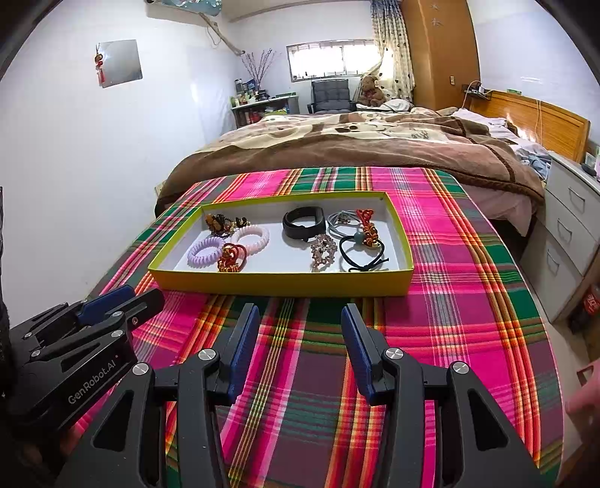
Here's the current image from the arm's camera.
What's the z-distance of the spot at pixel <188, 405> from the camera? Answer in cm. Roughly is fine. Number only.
5
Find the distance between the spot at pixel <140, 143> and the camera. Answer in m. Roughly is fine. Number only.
1.26
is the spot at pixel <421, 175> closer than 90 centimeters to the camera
Yes
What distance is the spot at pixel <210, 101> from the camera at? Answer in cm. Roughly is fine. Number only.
195
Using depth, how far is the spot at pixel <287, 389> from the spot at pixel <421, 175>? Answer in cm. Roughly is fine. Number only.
44
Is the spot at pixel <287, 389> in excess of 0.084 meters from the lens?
Yes
